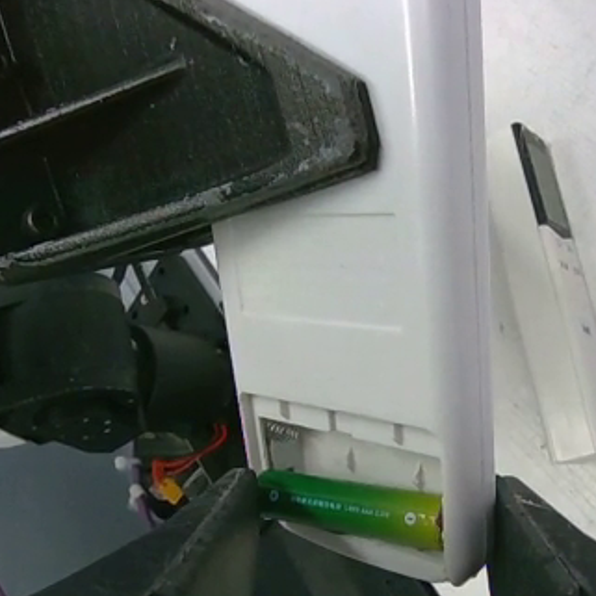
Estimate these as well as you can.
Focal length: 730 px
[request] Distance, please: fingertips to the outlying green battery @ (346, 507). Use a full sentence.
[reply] The distance from the fingertips to the outlying green battery @ (346, 507) is 0.017 meters.
